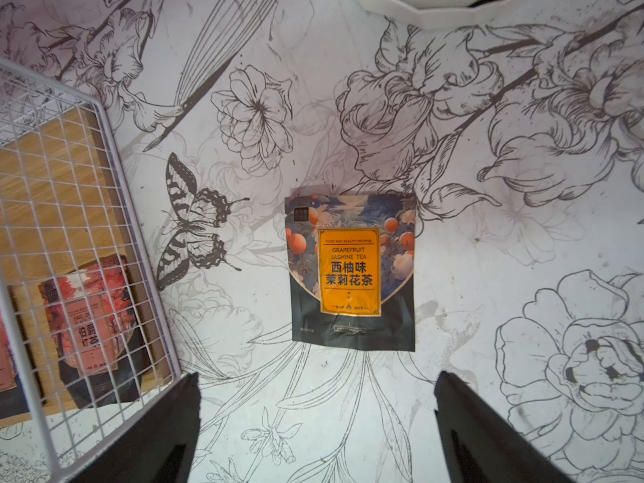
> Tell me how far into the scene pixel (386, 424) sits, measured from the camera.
175 millimetres.
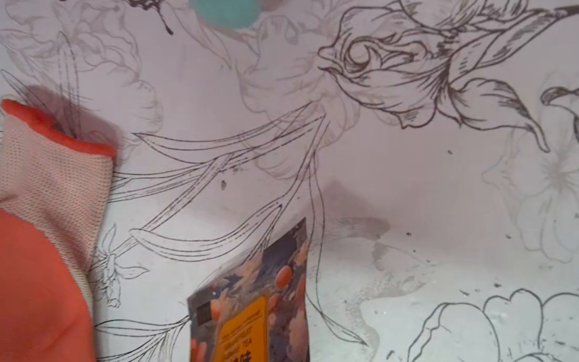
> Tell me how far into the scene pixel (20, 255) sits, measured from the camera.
182 millimetres.
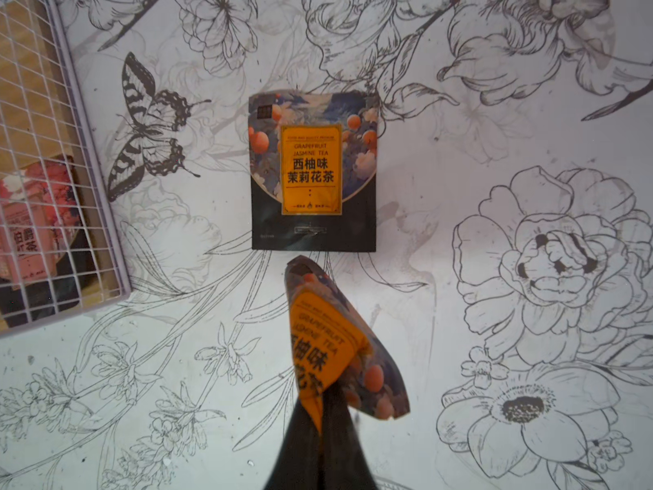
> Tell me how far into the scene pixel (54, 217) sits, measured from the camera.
166 millimetres.
